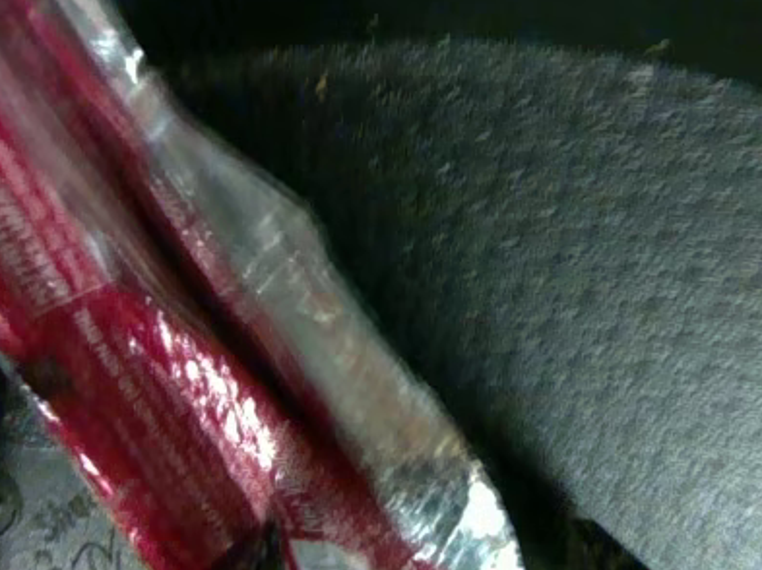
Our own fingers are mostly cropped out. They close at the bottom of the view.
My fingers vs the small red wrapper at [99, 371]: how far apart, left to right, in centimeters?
For the small red wrapper at [99, 371]: 5.2 cm left.

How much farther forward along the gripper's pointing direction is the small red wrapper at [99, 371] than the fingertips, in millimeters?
About 16 mm.

